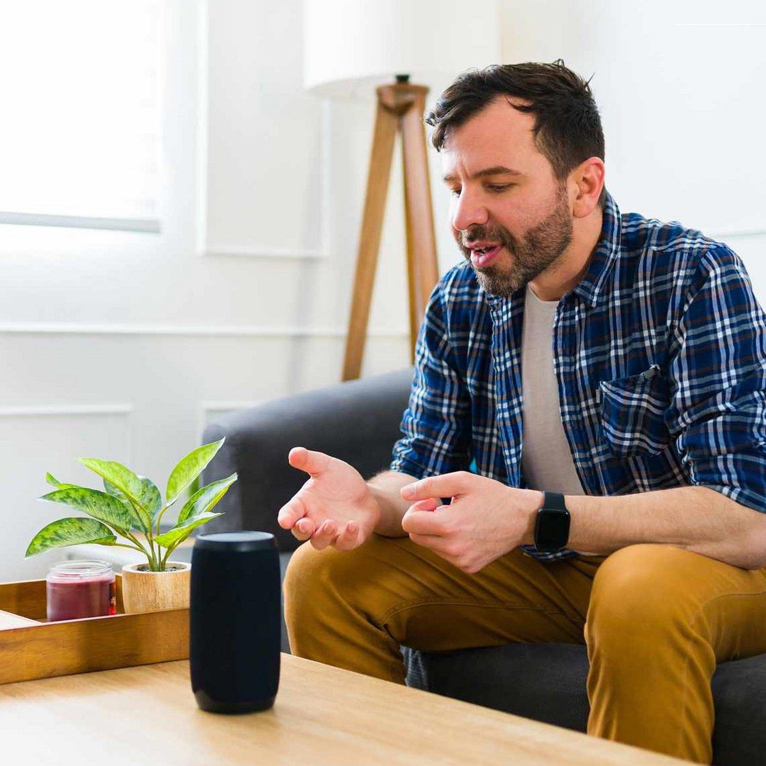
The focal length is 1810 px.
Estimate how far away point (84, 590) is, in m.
1.66
